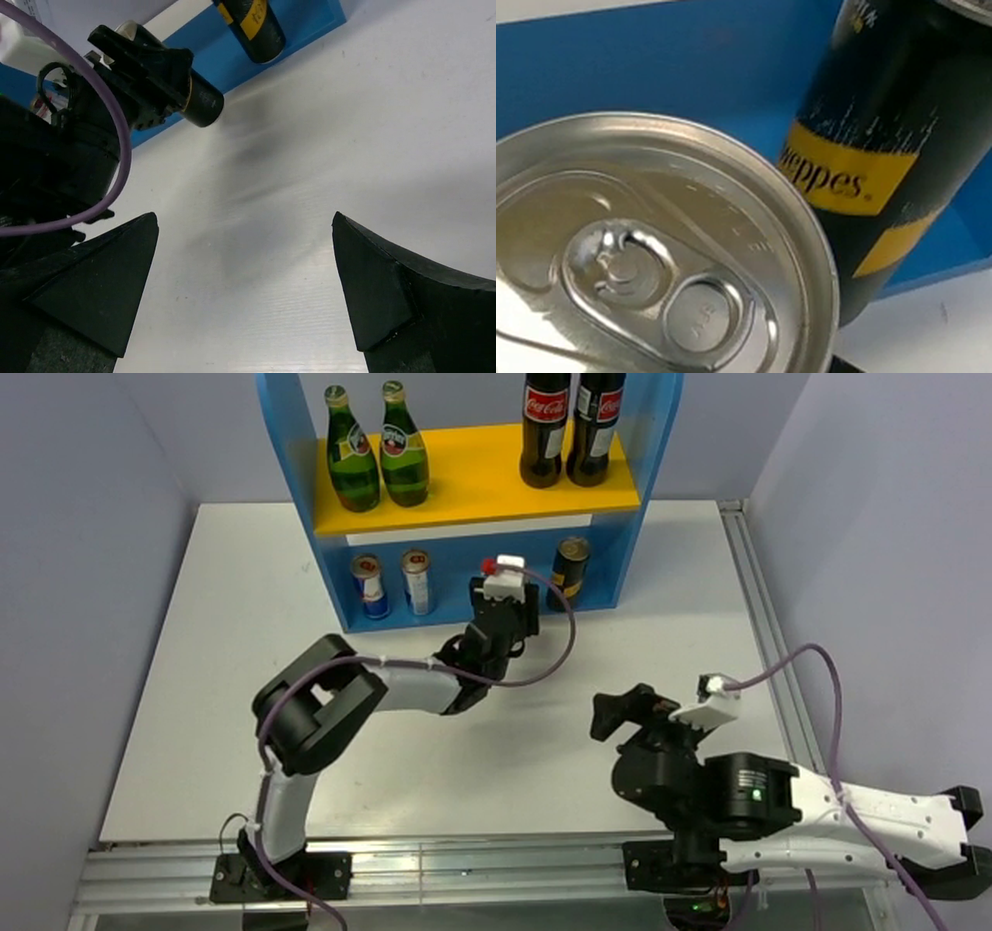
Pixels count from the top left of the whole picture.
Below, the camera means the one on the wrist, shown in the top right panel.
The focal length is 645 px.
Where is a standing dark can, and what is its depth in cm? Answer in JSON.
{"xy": [935, 71], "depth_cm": 15.3}
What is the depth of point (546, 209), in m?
0.09
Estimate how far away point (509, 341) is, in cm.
8.4
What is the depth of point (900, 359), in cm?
27.2
